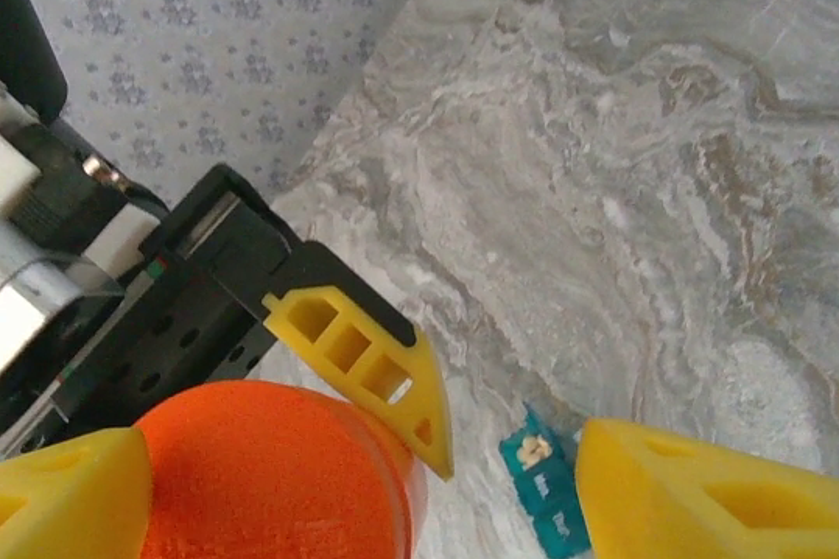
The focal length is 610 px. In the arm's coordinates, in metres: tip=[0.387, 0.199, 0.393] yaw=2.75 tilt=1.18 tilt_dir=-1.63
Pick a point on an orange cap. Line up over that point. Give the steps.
Orange cap: pixel (287, 494)
Where the gripper would land: (363, 453)
Offset right in the picture ≈ -0.008 m
Offset up in the picture ≈ -0.005 m
Picture right, in the arm's axes = (cos(yaw), sin(yaw)) = (cos(2.75), sin(2.75)) = (-0.924, 0.382)
Picture up, in the arm's axes = (-sin(yaw), cos(yaw)) = (-0.382, -0.924)
Move = offset right × picture right + offset up × picture up = -0.008 × (-0.924, 0.382) + (-0.005) × (-0.382, -0.924) = (0.009, 0.002) m
Goal = tip + move = (0.387, 0.199) + (0.009, 0.002) = (0.396, 0.201) m
Distance to move = √(0.009² + 0.002²) = 0.009 m
Lined up to begin with (within 0.02 m)? 0.009 < 0.02, so yes
